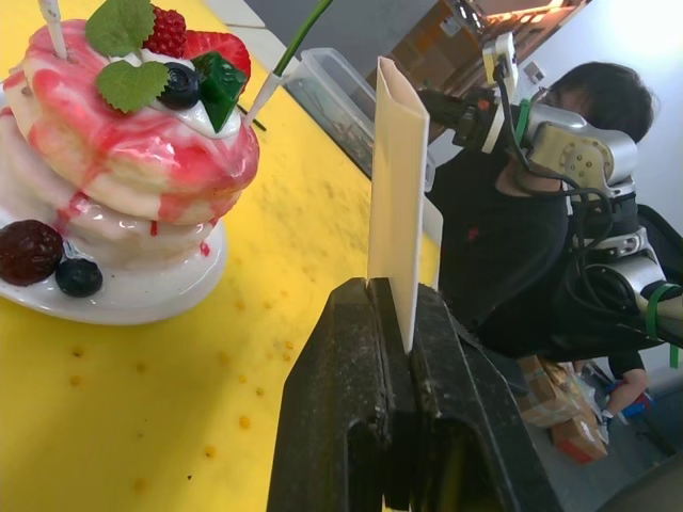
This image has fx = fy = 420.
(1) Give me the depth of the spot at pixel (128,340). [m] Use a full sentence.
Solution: The range from the camera to the spot at pixel (128,340) is 0.15 m.
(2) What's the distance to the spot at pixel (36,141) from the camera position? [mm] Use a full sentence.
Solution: The spot at pixel (36,141) has a depth from the camera of 123 mm.
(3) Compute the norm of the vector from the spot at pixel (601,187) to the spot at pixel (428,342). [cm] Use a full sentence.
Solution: Going straight from the spot at pixel (601,187) to the spot at pixel (428,342) covers 39 cm.
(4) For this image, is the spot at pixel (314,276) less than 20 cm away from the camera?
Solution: No
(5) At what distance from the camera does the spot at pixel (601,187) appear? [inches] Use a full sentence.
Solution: The estimated depth of the spot at pixel (601,187) from the camera is 15 in.
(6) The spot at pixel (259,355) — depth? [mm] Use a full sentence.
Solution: From the lens, the spot at pixel (259,355) is about 194 mm away.
